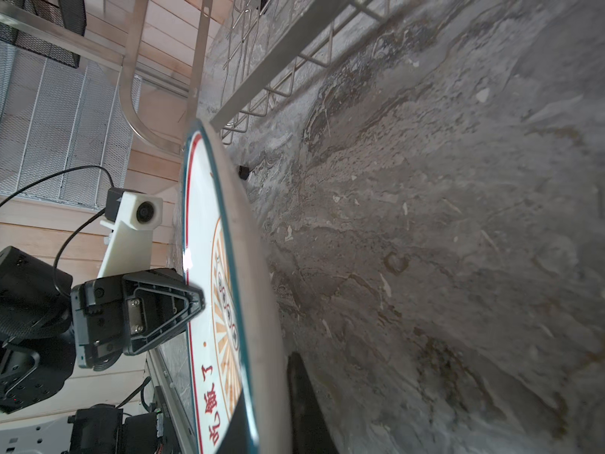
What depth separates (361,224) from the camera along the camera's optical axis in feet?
0.57

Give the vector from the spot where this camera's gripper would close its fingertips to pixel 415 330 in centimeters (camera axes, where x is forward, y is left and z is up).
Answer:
(4.2, -6.6, 0.0)

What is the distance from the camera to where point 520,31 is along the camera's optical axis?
119 millimetres

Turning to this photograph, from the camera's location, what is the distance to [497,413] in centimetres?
10.9

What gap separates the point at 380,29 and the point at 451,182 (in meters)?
0.12

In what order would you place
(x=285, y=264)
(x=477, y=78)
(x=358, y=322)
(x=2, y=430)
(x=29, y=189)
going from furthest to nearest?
1. (x=29, y=189)
2. (x=2, y=430)
3. (x=285, y=264)
4. (x=358, y=322)
5. (x=477, y=78)

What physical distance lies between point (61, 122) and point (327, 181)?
2.283 feet

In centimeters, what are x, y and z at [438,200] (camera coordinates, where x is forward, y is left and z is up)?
(13.7, -6.8, 1.3)

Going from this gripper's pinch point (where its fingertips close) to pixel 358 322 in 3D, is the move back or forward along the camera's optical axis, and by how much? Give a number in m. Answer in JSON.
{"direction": "forward", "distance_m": 0.070}

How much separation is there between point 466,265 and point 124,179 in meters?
0.79

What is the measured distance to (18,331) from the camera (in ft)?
0.63

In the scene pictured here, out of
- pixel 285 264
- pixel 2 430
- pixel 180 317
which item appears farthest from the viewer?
pixel 2 430

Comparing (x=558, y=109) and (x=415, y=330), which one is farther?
(x=415, y=330)

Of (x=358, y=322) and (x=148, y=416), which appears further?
(x=148, y=416)

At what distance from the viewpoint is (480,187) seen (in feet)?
0.41

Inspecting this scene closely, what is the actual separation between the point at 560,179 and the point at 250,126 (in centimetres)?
31.2

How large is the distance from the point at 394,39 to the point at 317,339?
19.9 cm

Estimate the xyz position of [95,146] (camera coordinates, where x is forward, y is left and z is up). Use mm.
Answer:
(574, 512, 184)

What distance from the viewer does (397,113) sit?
0.16 metres

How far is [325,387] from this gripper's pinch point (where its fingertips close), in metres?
0.10

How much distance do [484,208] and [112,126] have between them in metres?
0.77

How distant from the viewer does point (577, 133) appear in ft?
0.34

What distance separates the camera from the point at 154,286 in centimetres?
20.0

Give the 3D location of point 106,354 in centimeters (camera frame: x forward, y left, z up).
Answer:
(19.1, 15.9, -9.6)

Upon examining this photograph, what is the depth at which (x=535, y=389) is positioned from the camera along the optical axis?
102 millimetres

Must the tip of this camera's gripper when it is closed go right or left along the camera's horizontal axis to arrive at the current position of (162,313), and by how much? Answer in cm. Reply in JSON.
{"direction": "left", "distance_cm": 11.1}

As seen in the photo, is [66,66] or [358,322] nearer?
[358,322]
